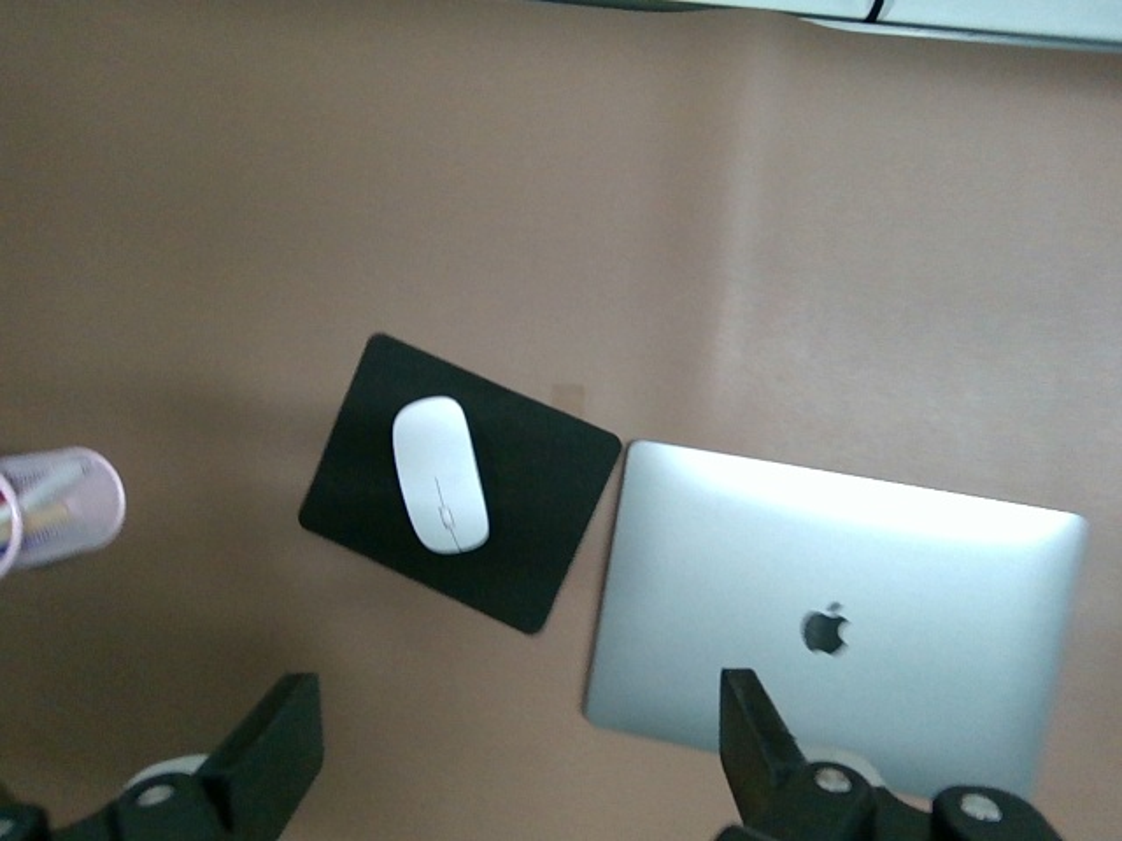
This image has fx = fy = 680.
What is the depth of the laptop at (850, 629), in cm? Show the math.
Actual span ≈ 30.8 cm
Edge pixels: (606, 588), (1060, 665)
Span in pixels = √((1060 - 606)² + (665 - 588)²) = 460 px
Distance from the camera = focal length × actual span / span in pixels = 680 × 30.8 / 460 = 45.5 cm
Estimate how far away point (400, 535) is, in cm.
51.5
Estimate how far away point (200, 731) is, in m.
0.546
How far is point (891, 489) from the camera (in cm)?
45.9
